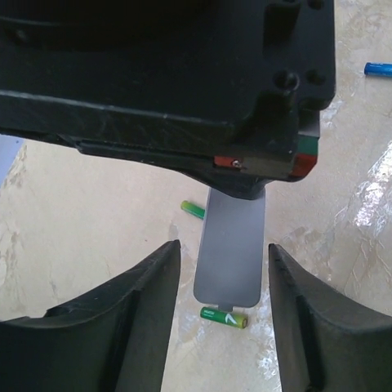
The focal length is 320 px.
**How far does the camera sit from the cover near (232, 245) (cm)? Answer in a sentence.**
The depth is 13.8 centimeters.

**Verify: width of the cover near (232, 245) > 1.2 centimeters? (Y/N)**
Y.

**Compute the real length of the cover near (232, 245). [cm] Answer in a sentence.**
My estimate is 4.9 centimeters.

